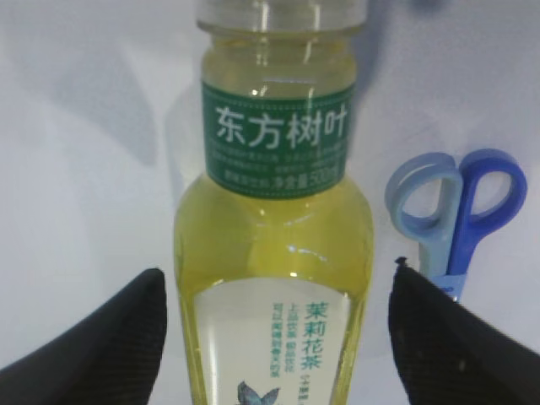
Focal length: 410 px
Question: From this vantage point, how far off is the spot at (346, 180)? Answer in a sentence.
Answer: The spot at (346, 180) sits about 6.4 inches away.

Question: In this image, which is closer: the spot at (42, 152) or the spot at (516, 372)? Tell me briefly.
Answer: The spot at (516, 372), I think.

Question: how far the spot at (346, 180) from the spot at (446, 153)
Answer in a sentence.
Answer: It's about 1.5 inches.

